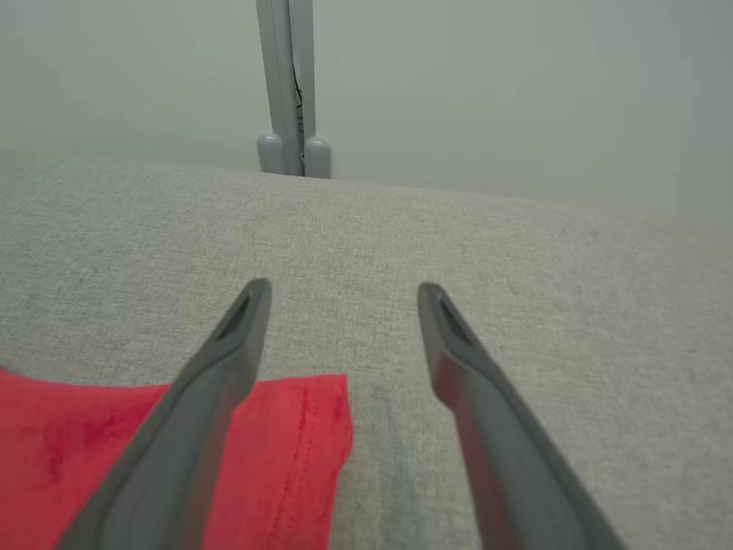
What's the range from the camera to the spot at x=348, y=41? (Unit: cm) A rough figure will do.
~43 cm.
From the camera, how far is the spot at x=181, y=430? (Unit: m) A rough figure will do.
~0.06 m.
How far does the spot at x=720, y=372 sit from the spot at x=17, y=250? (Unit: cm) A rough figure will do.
~37 cm.
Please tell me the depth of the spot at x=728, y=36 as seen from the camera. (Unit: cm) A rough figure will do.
~38 cm.
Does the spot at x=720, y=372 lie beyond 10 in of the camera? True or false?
False.
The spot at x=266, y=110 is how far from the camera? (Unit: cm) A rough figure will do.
~50 cm.
